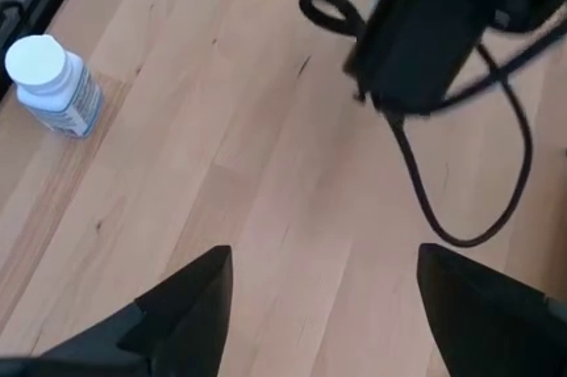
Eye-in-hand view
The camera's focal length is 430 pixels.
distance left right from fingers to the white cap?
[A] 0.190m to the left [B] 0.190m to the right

A

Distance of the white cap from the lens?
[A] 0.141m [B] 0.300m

B

